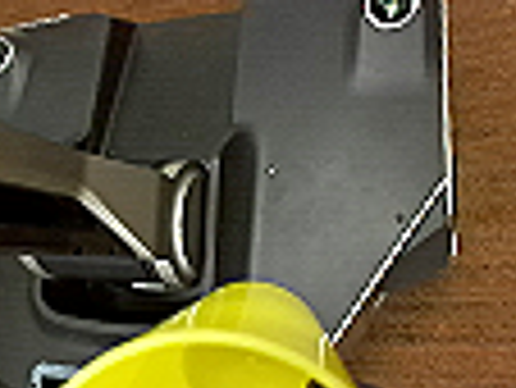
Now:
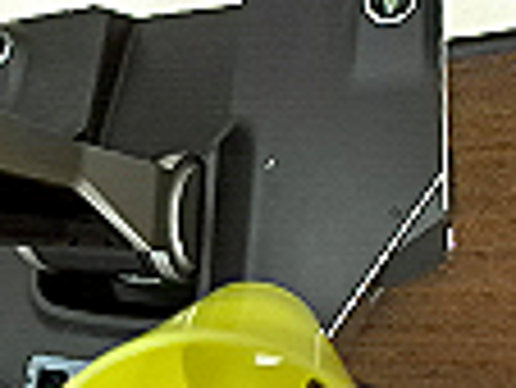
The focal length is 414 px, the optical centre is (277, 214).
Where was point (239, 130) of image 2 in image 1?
[240, 137]
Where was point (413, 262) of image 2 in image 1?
[418, 266]
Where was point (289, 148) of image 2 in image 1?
[291, 155]
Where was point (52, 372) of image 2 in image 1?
[56, 380]
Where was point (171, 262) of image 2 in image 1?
[175, 272]
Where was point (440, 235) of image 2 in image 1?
[445, 239]
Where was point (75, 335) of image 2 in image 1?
[80, 344]
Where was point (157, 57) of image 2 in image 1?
[158, 64]
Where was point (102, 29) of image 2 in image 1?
[103, 36]
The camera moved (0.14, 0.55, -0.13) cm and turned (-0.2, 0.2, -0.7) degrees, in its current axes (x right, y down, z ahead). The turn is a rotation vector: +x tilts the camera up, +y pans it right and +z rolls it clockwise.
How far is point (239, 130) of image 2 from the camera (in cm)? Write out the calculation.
Same point in image 1: (240, 137)
Lens distortion: small
Without the rotation = (240, 137) rotated by (0.2, -0.2, 0.7) degrees = (239, 135)
Disparity in y = 135 − 130 = 5 px, too small to triangulate
Depth by eye ≈ 44.8 cm
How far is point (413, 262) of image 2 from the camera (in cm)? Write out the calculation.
Same point in image 1: (418, 266)
Lens distortion: small
Without the rotation = (418, 266) rotated by (0.2, -0.2, 0.7) degrees = (416, 266)
Disparity in y = 266 − 262 = 4 px, too small to triangulate
Depth by eye ≈ 44.1 cm
